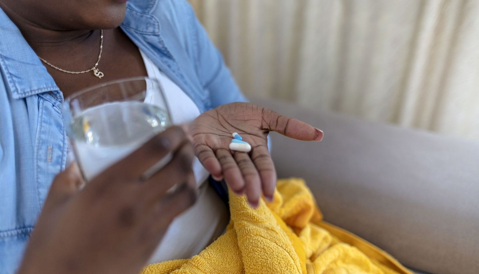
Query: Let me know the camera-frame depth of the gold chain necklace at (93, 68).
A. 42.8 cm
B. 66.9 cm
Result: B.
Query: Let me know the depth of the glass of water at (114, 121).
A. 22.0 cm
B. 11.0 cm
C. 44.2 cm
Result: C.
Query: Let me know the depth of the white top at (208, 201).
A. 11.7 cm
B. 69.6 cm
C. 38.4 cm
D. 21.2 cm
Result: B.
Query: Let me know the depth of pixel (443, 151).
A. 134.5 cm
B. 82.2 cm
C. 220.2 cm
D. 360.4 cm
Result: B.
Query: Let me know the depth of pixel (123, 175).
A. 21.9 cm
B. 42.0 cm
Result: B.
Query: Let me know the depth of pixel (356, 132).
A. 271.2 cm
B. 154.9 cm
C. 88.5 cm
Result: C.
